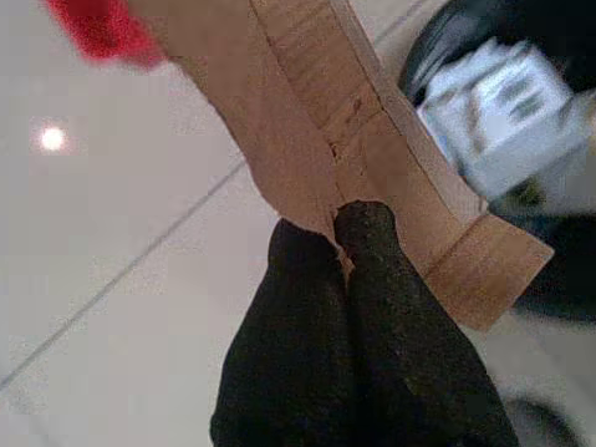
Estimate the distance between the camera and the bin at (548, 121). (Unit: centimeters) 43.1 cm
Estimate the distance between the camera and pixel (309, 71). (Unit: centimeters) 14.9 cm
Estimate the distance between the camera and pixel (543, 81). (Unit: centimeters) 42.8 cm
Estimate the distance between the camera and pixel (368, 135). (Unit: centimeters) 15.8 cm
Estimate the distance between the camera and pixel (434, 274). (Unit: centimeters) 15.0 cm
